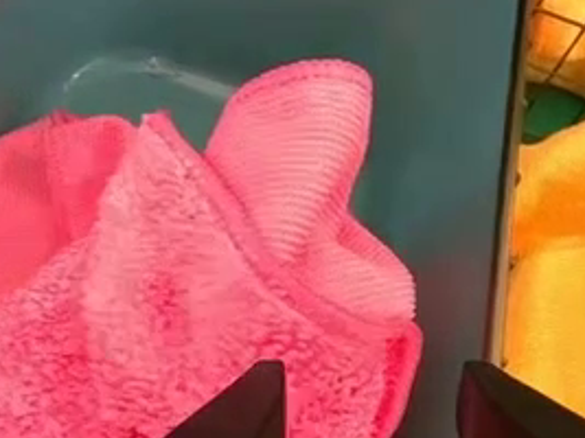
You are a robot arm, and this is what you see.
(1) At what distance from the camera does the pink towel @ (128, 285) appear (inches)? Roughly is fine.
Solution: 7
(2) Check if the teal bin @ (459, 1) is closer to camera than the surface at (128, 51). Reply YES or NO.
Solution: YES
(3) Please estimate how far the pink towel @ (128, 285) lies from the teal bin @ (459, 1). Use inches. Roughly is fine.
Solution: 7
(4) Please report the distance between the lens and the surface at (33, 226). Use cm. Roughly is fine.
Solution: 26
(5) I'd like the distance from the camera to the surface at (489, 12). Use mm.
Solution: 256
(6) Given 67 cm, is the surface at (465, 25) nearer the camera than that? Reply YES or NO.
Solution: YES
